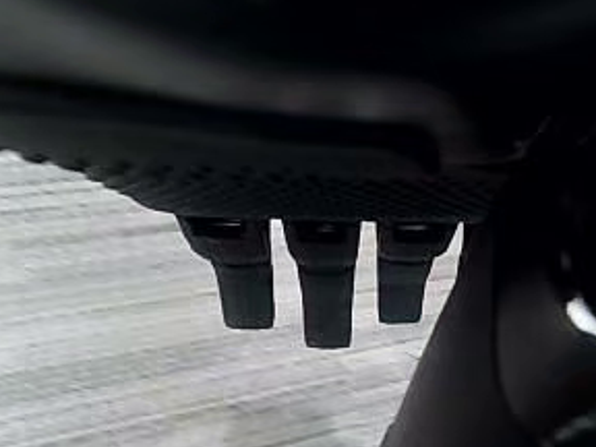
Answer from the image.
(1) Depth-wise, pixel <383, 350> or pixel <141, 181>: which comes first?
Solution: Pixel <141, 181>
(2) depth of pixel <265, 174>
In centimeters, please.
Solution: 7.0cm
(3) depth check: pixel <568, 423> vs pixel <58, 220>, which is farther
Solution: Pixel <58, 220>
